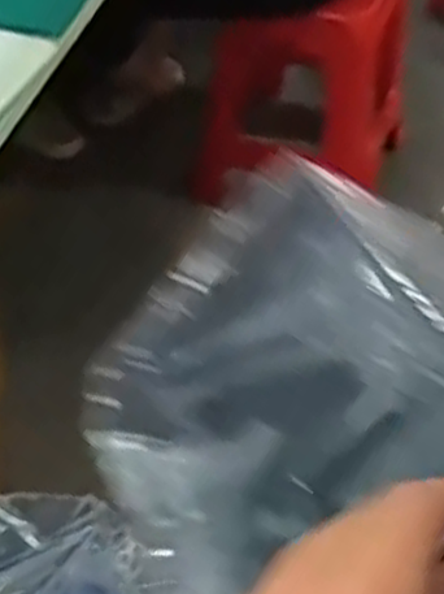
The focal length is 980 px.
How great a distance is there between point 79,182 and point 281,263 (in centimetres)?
200.6

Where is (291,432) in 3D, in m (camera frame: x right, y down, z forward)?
(0.034, 0.067, 0.481)

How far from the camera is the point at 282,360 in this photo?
44.6cm

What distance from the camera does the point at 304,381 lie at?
46.0 centimetres

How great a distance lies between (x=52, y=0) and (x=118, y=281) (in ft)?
3.663

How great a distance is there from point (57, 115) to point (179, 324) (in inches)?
75.41

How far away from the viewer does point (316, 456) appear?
1.636 feet

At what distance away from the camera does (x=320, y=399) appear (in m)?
0.472

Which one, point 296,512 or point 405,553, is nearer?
point 405,553

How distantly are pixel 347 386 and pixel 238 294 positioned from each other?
0.086 metres

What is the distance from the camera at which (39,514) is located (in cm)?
66.8

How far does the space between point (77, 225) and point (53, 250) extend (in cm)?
8.4

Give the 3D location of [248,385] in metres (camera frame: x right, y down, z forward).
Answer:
(0.012, 0.041, 0.451)

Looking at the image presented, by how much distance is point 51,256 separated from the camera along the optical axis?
2400 mm

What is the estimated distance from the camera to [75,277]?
2.440 meters

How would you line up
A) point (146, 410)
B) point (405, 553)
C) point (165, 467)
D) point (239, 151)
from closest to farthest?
point (405, 553) < point (165, 467) < point (146, 410) < point (239, 151)

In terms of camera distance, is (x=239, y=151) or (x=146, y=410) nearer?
(x=146, y=410)

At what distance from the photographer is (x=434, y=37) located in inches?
102.53

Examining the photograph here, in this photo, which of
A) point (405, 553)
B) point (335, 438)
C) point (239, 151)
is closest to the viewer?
point (405, 553)

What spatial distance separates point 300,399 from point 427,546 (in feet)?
0.656

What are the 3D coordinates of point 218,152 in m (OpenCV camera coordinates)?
(-0.008, -0.301, 2.132)

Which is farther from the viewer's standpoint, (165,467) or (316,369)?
(316,369)

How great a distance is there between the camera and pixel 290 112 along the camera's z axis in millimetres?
2176
